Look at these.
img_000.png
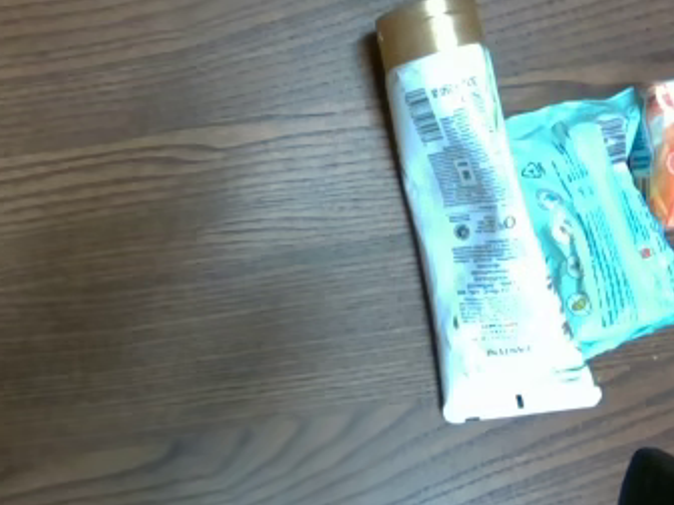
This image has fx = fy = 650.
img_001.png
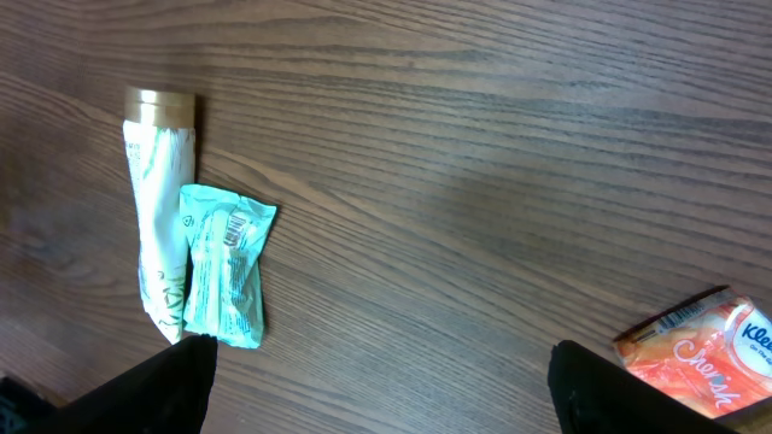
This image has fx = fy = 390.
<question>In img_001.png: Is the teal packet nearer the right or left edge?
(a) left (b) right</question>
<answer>a</answer>
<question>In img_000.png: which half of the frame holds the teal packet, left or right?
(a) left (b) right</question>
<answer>b</answer>
